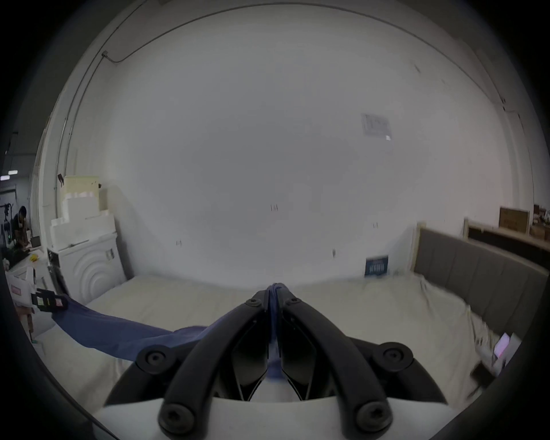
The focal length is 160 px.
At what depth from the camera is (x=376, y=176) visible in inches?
32.69

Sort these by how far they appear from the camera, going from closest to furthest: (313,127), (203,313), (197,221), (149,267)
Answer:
(203,313) < (313,127) < (197,221) < (149,267)

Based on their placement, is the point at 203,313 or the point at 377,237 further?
the point at 377,237

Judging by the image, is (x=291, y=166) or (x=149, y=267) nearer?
(x=291, y=166)

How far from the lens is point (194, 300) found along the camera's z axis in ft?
2.39

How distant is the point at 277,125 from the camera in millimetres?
821

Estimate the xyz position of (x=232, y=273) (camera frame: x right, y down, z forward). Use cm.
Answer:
(-26.0, 32.4, 94.8)

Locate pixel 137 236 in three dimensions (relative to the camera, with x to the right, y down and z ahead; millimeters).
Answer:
(-1077, 125, 977)

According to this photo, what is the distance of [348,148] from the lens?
2.692 feet

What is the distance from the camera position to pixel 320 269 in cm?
91.8

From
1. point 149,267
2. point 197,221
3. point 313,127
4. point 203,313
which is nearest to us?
point 203,313

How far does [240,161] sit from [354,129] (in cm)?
70.0

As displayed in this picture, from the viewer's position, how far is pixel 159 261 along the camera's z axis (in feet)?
3.23

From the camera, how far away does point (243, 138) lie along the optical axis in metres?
0.84

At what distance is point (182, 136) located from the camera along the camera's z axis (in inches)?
33.28

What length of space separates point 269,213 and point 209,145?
0.54m

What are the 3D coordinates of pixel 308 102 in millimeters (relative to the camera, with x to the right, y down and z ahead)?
(200, -697, 793)

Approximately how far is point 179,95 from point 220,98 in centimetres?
35.0

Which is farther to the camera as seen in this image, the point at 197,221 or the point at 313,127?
the point at 197,221

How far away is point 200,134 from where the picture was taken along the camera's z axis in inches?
33.11

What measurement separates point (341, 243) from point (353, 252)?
107 mm

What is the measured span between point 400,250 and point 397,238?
0.310 ft

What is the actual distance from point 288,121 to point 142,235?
129.3 centimetres
